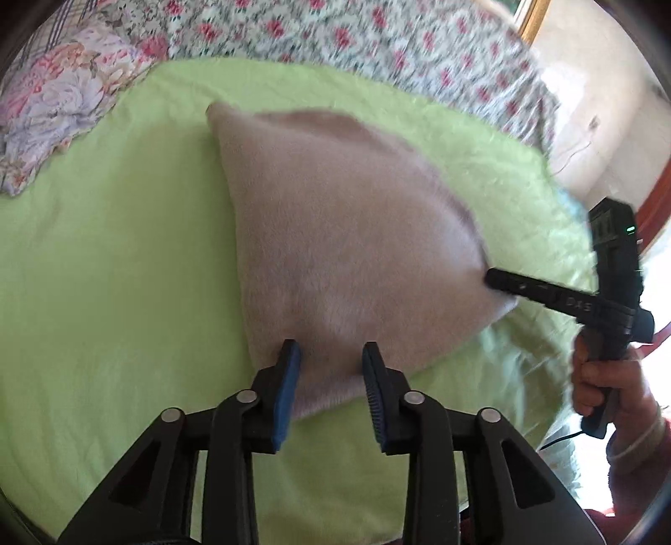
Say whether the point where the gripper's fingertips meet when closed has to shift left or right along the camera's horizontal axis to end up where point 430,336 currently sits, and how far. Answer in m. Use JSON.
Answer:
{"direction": "right", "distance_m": 0.062}

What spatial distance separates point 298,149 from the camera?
18.4 centimetres

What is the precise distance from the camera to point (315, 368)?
118 millimetres

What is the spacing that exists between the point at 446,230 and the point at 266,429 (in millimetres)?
189

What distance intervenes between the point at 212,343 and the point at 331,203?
112 millimetres

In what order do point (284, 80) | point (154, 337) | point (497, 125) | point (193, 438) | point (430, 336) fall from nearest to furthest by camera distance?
1. point (193, 438)
2. point (154, 337)
3. point (430, 336)
4. point (284, 80)
5. point (497, 125)

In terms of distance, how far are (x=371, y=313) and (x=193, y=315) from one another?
10.2 centimetres

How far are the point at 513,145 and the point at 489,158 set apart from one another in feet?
0.858

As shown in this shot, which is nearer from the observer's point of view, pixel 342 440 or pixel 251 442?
pixel 251 442

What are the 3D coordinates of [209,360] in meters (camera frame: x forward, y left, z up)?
(0.126, 0.066, -0.043)

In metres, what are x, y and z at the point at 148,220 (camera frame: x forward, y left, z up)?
(0.161, 0.142, 0.047)

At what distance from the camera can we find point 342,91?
1.321 feet

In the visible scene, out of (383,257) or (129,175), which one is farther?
(129,175)

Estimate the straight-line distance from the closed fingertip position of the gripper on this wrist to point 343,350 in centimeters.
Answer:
1.0

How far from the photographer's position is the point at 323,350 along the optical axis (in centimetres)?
12.2

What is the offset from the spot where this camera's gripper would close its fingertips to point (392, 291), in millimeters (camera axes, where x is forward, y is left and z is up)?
(17, -36, 29)

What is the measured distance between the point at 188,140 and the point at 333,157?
0.192 m

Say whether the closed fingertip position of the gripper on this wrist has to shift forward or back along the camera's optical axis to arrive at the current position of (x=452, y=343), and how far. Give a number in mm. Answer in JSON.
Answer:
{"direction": "forward", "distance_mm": 22}

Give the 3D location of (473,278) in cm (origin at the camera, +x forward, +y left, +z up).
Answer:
(18.5, -11.5, 0.2)

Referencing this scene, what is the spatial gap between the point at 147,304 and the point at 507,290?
0.883 feet

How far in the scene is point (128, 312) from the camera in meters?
0.123

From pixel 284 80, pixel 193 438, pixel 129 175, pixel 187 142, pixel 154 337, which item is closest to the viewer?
pixel 193 438

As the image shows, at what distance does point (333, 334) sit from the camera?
12.5cm

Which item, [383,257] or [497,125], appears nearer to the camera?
[383,257]

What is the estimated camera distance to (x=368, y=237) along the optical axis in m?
0.157

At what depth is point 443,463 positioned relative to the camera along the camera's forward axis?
0.048m

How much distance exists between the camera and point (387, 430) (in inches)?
2.62
